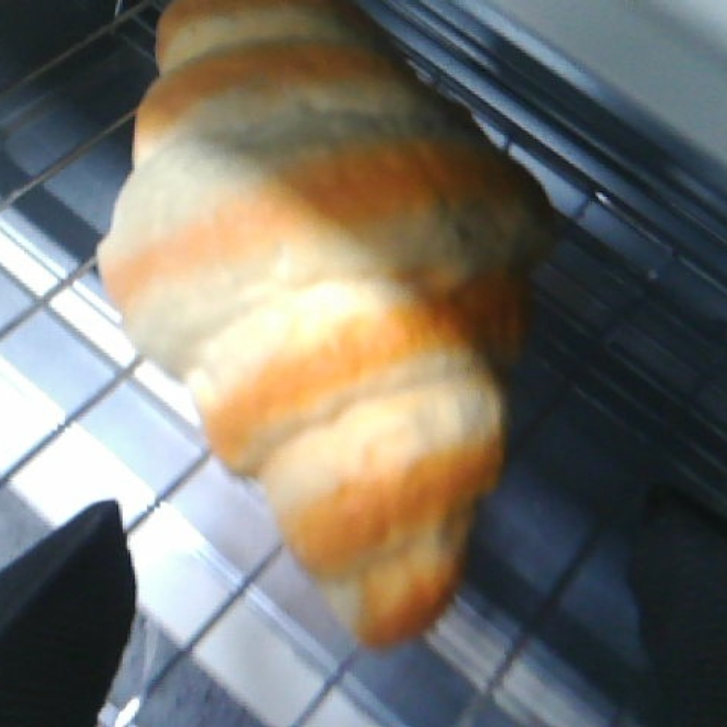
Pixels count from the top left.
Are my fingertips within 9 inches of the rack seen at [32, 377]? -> Yes
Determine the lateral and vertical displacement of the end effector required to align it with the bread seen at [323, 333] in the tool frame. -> Left 0.5 inches, up 1.1 inches
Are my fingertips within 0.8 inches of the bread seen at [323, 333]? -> No
